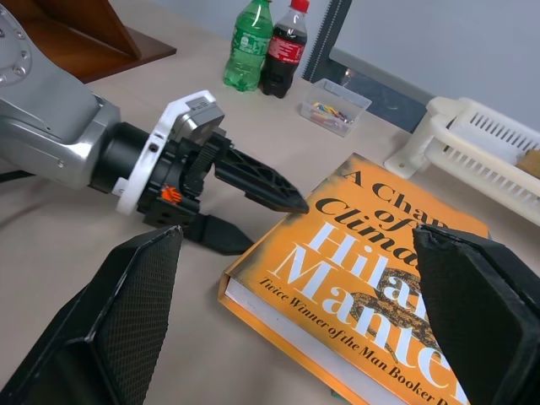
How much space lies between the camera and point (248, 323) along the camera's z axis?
0.713ft

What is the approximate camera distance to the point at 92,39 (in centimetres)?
49.9

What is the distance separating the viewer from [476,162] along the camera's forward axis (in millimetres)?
399

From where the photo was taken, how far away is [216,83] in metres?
0.541

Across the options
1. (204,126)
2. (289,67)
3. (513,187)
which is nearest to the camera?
(204,126)

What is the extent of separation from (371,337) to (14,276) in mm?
227

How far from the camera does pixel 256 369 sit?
21.8 centimetres

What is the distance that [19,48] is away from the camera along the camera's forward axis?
0.179 meters

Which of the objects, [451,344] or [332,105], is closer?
[451,344]

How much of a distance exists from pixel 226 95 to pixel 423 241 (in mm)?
473

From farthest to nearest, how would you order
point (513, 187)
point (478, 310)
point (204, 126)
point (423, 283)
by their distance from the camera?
point (513, 187) > point (204, 126) > point (423, 283) > point (478, 310)

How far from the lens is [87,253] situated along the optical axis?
24.0cm

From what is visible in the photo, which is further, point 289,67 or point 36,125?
point 289,67

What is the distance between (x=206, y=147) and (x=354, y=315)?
14.5cm

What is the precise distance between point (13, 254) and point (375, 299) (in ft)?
0.802

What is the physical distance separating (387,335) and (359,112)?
451mm

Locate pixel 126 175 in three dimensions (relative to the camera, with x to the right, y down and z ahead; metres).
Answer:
(-0.091, -0.019, 0.218)

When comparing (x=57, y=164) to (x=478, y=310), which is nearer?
(x=478, y=310)

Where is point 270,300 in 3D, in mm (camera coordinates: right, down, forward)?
(3, 58, 200)

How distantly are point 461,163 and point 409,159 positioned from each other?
0.116 meters

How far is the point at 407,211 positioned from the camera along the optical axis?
12.16 inches

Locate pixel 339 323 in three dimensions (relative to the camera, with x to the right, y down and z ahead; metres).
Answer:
(0.044, 0.072, 0.201)

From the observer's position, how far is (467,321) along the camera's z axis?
0.237 ft
